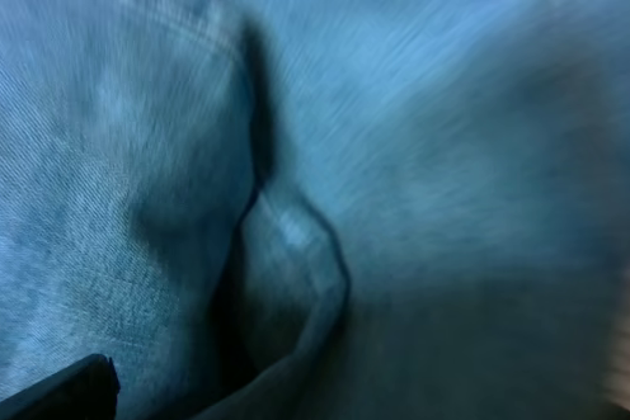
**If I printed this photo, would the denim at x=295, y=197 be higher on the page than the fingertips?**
yes

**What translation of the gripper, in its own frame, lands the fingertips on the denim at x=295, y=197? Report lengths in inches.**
left by 0.2 inches, then up by 0.6 inches, then forward by 3.0 inches

